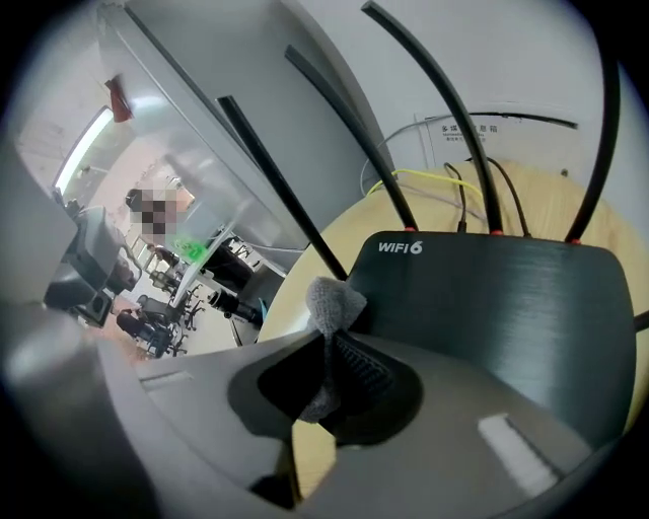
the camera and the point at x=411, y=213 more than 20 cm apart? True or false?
false
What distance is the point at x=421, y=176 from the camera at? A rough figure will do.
roughly 23 cm
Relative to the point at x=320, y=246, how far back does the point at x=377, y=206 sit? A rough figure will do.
roughly 12 cm
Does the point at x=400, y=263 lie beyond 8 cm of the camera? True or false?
true
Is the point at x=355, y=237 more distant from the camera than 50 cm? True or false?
false
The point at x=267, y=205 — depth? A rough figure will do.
roughly 27 cm
